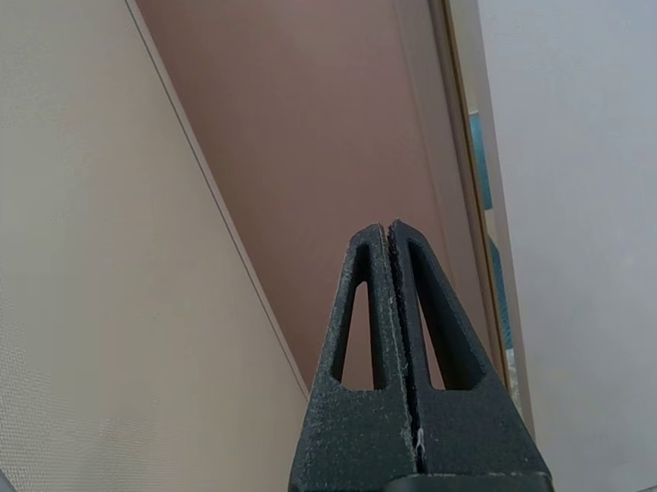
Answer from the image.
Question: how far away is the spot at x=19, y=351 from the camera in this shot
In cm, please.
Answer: 23.8

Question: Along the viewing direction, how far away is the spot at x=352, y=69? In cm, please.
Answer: 53.7

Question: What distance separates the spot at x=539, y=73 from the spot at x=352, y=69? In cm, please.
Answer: 19.5

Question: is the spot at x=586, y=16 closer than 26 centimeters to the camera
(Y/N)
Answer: N

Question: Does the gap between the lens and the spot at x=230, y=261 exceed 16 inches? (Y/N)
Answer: Y

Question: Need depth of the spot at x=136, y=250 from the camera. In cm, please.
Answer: 35.3

